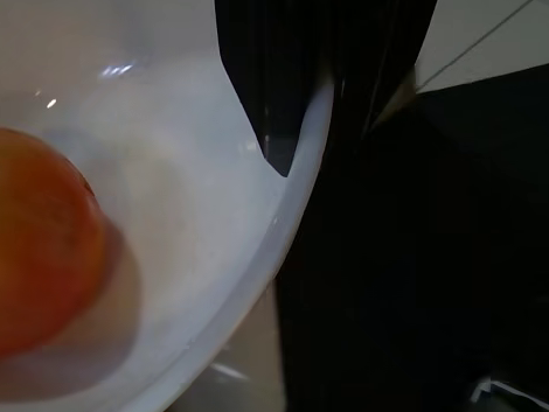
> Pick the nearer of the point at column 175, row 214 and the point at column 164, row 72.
the point at column 175, row 214
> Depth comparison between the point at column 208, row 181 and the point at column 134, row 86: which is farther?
the point at column 134, row 86
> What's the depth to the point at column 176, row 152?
6 inches
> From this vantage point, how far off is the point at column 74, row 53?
7 inches
